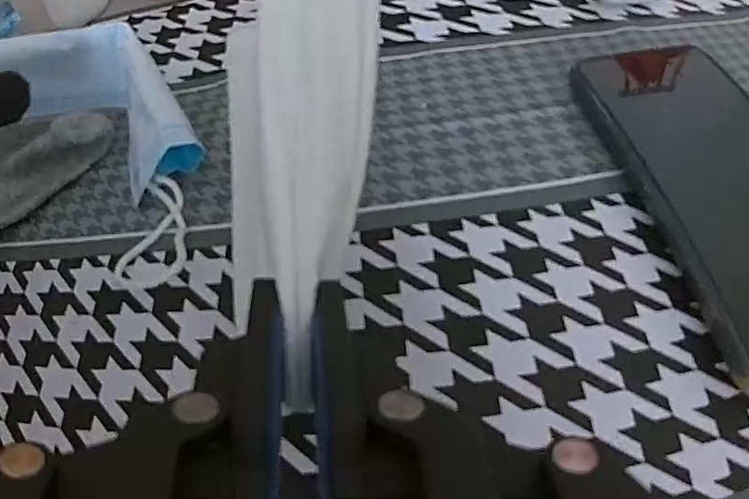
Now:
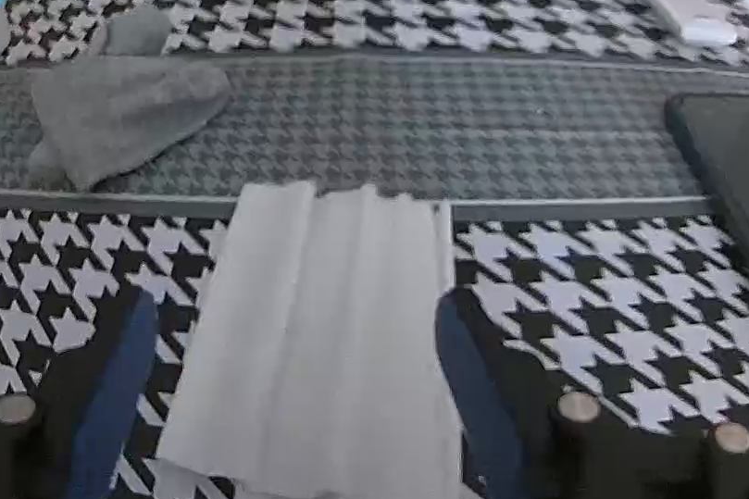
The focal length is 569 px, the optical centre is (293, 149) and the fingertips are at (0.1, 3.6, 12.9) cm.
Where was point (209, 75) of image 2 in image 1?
[89, 120]
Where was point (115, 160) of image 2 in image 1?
[5, 211]
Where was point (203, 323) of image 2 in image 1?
[61, 356]
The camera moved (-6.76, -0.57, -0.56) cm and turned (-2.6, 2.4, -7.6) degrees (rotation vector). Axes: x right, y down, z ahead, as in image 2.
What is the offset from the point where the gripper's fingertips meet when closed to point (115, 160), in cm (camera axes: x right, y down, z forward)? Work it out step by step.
Same point in image 1: (5, 211)
Lens distortion: too large to triangulate
Depth ≈ 23.8 cm
Right of the camera ≈ -7.7 cm
Down from the camera ≈ 0.5 cm
From the fingertips = (right, down, depth) - fingertips = (-7.7, 0.5, 23.8) - (0.1, 3.6, 12.9) = (-7.8, -3.1, 10.9) cm
Would the fingertips close on that exact spot? no
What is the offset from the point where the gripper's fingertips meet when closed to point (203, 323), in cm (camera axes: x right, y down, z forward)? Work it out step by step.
Same point in image 1: (61, 356)
Lens distortion: too large to triangulate
Depth ≈ 18.5 cm
Right of the camera ≈ -3.1 cm
Down from the camera ≈ 5.9 cm
From the fingertips = (right, down, depth) - fingertips = (-3.1, 5.9, 18.5) - (0.1, 3.6, 12.9) = (-3.2, 2.3, 5.6) cm
Would the fingertips close on that exact spot? no
